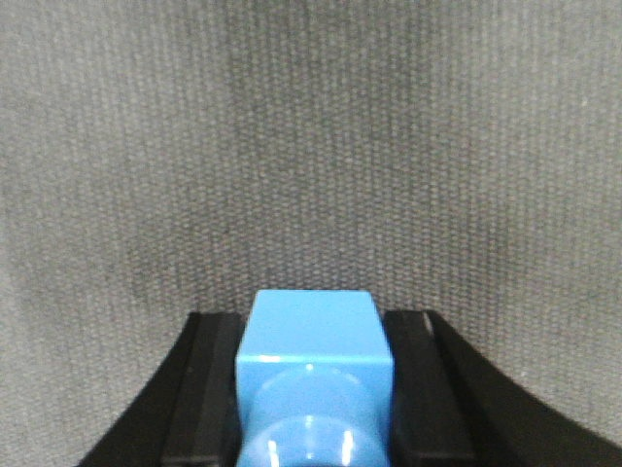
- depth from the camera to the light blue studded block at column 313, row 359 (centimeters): 8.6
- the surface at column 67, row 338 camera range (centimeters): 12.9
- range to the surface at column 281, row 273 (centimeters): 12.3
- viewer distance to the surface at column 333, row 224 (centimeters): 11.9
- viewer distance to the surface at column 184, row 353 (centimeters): 9.3
